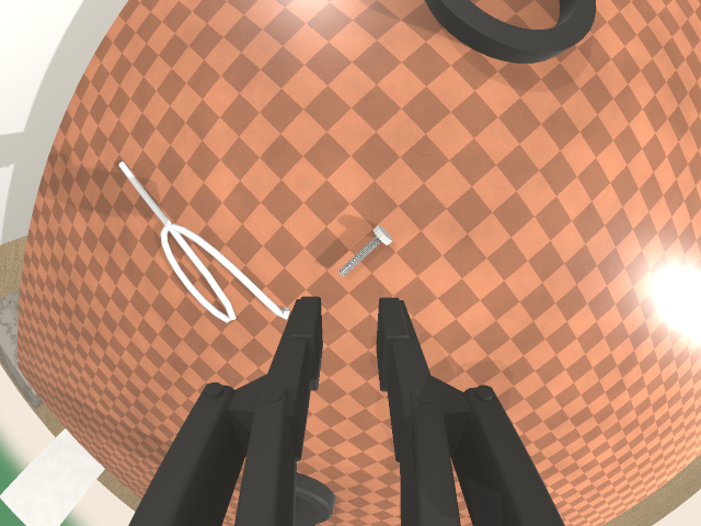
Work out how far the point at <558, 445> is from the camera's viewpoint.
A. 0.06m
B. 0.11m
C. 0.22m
C
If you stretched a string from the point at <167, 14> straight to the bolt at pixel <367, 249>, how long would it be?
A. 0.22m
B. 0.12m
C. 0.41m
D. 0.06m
A
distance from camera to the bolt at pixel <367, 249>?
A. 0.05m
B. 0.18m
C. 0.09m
B
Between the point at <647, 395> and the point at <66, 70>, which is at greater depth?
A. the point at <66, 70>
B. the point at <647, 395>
A
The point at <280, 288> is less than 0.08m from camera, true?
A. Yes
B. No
B
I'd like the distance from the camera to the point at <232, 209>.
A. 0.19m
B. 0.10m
A
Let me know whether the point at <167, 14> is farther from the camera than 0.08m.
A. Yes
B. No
A
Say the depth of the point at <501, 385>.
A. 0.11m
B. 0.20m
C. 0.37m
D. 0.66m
B
